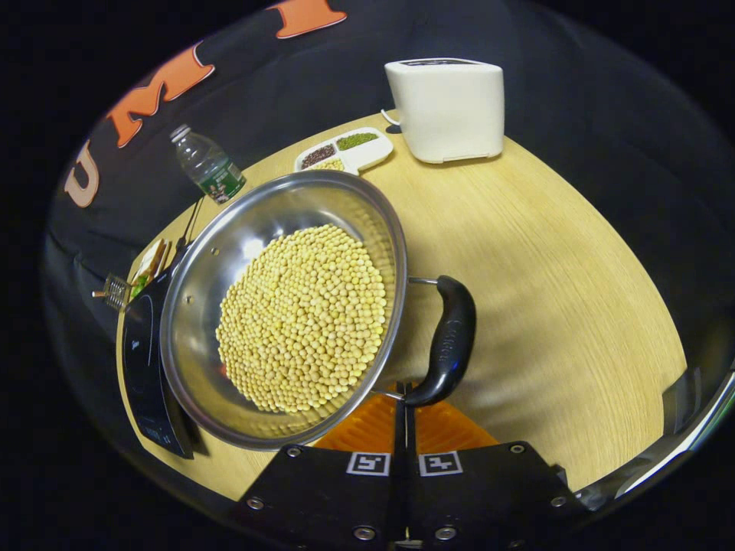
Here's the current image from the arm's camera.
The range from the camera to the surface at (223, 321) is 10 inches.
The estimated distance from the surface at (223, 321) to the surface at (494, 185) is 14 inches.
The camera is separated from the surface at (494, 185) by 9 inches.
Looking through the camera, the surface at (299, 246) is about 10 inches away.
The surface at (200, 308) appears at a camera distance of 10 inches.
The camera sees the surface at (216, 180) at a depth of 11 inches.
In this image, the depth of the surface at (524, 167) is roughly 9 inches.
